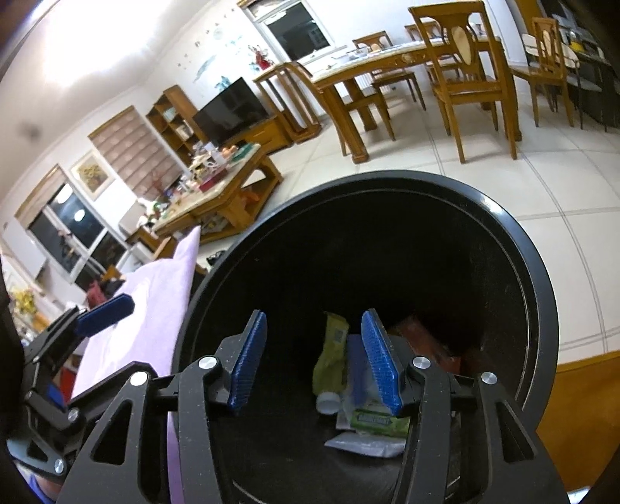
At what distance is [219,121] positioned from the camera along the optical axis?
301.5 cm

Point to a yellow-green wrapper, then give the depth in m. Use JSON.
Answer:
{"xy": [331, 357], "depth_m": 0.304}

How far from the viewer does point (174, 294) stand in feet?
0.86

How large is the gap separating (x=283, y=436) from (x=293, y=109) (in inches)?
134.68

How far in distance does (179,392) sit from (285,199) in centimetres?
197.5

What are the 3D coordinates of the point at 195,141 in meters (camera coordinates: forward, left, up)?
(3.487, 2.042, 2.090)

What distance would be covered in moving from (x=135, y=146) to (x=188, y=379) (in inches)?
181.40

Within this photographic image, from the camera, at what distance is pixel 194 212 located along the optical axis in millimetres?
1803

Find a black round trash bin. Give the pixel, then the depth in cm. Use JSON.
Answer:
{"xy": [426, 178], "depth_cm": 17.3}

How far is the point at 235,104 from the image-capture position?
274.2cm

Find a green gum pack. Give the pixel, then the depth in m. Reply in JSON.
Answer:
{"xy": [372, 421], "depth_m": 0.281}

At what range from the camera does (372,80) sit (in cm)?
214.0

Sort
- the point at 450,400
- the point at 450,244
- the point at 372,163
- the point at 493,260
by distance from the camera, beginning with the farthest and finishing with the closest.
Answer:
the point at 372,163 → the point at 450,244 → the point at 493,260 → the point at 450,400

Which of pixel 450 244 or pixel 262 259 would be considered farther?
pixel 262 259

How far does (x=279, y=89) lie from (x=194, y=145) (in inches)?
74.00

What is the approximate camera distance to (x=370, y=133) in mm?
2081

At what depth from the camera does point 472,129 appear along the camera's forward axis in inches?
54.41

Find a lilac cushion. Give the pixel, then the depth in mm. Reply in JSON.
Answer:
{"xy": [155, 310], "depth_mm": 268}

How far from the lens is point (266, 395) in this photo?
9.82 inches

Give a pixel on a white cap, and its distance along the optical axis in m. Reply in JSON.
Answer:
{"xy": [328, 401], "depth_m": 0.303}

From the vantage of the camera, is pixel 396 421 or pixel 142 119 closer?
pixel 396 421

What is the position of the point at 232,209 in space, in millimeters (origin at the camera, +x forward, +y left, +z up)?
(1717, 597, 387)
